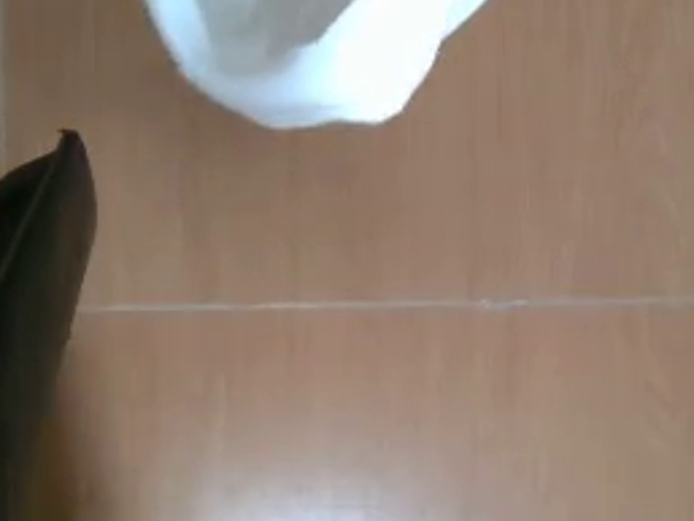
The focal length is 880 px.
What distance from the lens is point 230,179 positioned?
0.703 meters

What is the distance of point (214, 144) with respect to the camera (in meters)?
0.700

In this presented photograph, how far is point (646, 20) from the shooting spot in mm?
701

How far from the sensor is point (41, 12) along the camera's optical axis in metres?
0.686

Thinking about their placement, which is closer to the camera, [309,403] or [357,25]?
[357,25]

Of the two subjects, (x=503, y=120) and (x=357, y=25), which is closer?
(x=357, y=25)

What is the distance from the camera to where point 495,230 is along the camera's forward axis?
71.4 centimetres

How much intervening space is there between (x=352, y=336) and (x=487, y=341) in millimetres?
111

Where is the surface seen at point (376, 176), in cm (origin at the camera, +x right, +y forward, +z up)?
(2.4, 70.7, 6.8)

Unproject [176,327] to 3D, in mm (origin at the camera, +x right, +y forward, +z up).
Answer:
(-137, 713, -54)

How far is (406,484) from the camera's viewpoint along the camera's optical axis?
73.2 cm

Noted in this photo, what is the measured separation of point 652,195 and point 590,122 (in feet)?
0.260

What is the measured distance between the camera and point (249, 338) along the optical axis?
716 millimetres

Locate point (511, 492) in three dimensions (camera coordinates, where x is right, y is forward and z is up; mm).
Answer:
(137, 736, -192)

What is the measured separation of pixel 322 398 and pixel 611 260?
26.2 centimetres

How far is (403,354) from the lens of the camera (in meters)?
0.721

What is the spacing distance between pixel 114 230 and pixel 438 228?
0.260 meters

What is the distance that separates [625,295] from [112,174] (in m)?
0.428

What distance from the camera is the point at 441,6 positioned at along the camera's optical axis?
1.165ft

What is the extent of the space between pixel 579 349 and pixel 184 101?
0.379 metres

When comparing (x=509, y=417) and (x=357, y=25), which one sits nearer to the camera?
(x=357, y=25)
